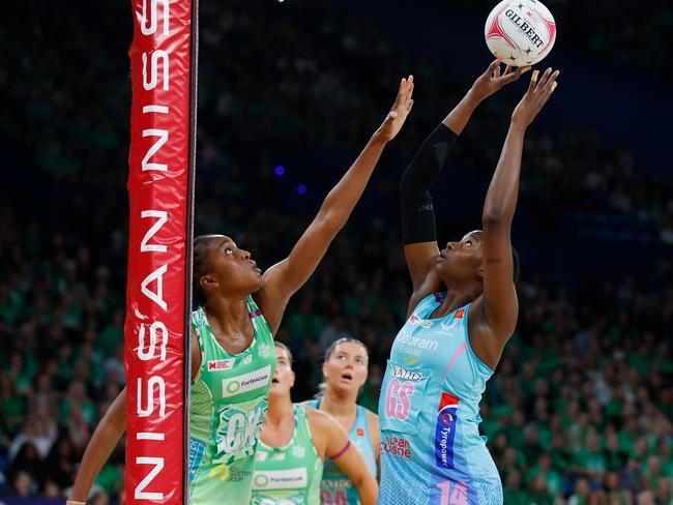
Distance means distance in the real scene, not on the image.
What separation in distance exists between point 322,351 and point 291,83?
1008 cm

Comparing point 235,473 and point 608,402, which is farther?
point 608,402

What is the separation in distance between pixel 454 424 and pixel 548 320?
68.3 ft

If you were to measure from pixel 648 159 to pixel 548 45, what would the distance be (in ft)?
96.8

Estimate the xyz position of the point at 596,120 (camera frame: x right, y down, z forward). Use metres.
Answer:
(5.05, -2.56, 39.34)

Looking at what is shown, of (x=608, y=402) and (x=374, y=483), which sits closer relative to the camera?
(x=374, y=483)

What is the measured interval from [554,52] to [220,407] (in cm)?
3160

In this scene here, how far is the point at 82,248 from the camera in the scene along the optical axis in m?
23.6

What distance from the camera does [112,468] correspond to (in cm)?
1877

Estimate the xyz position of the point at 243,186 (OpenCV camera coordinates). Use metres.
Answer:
(-1.30, -0.92, 28.53)

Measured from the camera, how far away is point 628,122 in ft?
129

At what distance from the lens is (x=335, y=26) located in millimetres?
37562

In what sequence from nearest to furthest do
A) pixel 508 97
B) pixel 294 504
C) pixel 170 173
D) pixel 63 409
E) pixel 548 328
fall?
pixel 170 173, pixel 294 504, pixel 63 409, pixel 548 328, pixel 508 97

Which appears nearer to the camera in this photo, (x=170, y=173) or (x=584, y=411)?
(x=170, y=173)

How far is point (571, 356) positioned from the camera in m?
27.8

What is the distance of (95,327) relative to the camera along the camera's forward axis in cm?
2209

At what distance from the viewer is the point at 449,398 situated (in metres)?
8.74

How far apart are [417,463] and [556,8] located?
32.6 metres

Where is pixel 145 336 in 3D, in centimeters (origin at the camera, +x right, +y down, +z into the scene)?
(-66, 29, 698)

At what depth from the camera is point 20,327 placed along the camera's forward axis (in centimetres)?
2162

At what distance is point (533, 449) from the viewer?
23.8m

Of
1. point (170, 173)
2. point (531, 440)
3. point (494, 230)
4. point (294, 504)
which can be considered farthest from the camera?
point (531, 440)

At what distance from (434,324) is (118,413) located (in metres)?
1.69
